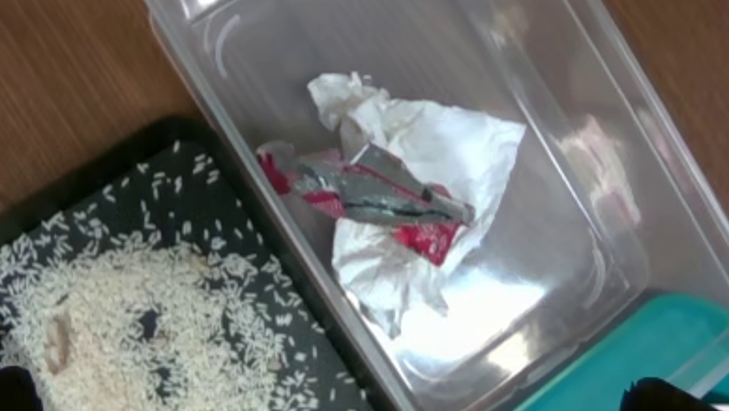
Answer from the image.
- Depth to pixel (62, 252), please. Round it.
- 14 in
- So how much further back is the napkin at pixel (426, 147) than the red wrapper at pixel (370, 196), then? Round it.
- 3 in
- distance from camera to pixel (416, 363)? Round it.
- 15 in
